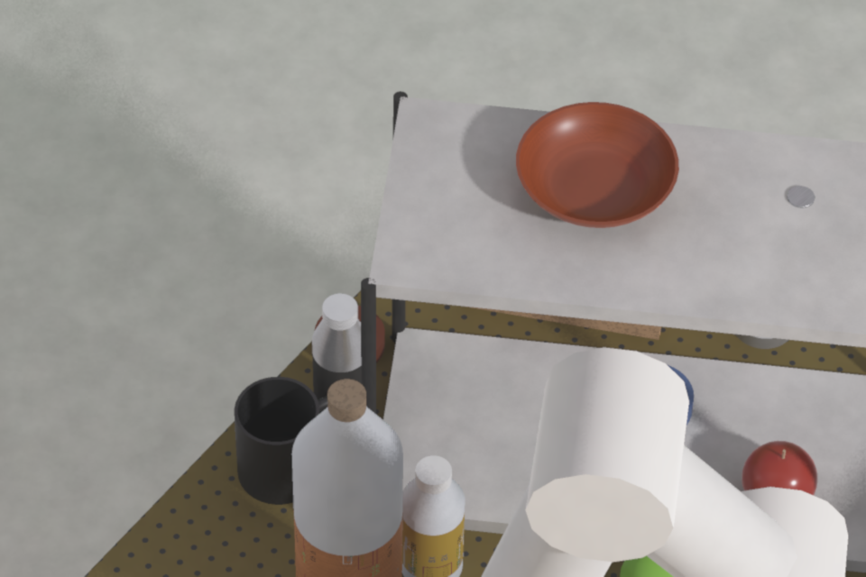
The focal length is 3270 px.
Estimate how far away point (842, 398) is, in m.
2.898
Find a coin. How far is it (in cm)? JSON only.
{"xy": [800, 196], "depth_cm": 263.7}
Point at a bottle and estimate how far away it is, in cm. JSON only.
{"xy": [347, 490], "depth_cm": 255.3}
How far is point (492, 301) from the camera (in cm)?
257.5
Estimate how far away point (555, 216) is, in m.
2.596
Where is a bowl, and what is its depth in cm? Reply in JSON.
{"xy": [597, 164], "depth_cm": 265.3}
